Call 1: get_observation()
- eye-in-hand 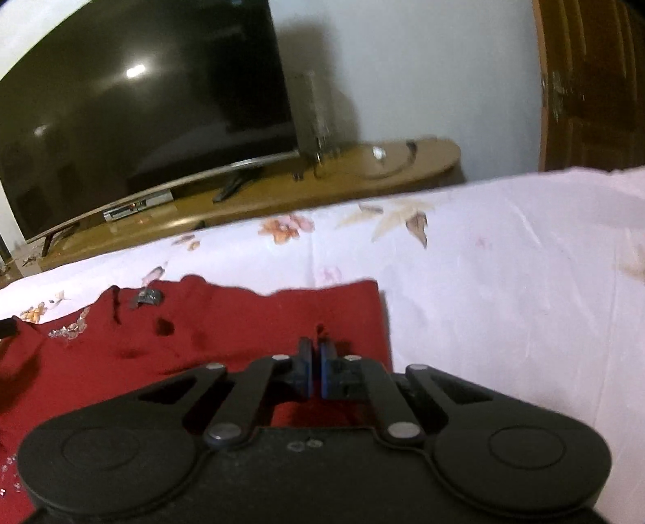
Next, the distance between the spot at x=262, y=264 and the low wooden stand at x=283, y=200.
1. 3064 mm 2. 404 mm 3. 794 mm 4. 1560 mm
2. 404 mm
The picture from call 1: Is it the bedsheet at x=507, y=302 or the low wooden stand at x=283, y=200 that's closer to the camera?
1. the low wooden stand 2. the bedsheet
2. the bedsheet
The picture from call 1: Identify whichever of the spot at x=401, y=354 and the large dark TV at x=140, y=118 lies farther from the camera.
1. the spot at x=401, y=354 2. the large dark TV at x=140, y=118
2. the large dark TV at x=140, y=118
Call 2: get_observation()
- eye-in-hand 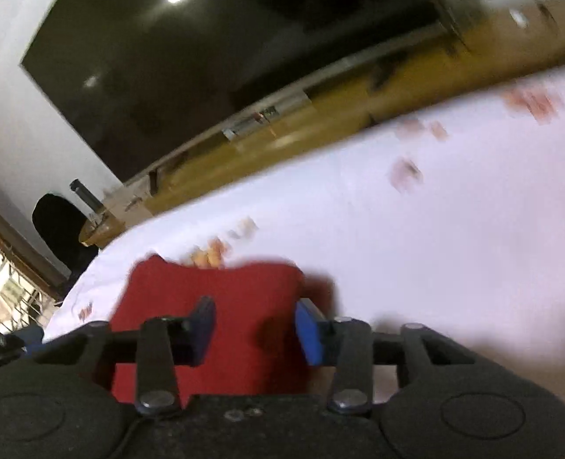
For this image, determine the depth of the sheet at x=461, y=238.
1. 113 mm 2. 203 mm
2. 203 mm
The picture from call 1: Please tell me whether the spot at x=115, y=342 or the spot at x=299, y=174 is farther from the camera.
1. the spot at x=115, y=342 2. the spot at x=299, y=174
2. the spot at x=299, y=174
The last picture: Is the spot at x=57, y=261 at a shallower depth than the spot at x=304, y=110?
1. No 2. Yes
1. No
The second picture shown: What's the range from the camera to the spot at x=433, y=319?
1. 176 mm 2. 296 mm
1. 176 mm
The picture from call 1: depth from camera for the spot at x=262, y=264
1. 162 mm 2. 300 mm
2. 300 mm
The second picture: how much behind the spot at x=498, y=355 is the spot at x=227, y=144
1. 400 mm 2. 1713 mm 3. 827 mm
3. 827 mm
